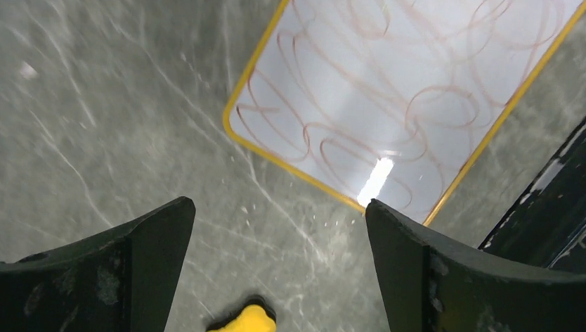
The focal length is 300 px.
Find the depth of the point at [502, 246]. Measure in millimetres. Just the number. 288
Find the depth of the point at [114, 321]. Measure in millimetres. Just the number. 83
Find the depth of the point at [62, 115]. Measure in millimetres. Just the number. 267
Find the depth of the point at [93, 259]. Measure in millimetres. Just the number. 75
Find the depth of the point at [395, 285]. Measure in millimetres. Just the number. 108
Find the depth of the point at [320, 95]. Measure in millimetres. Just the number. 258
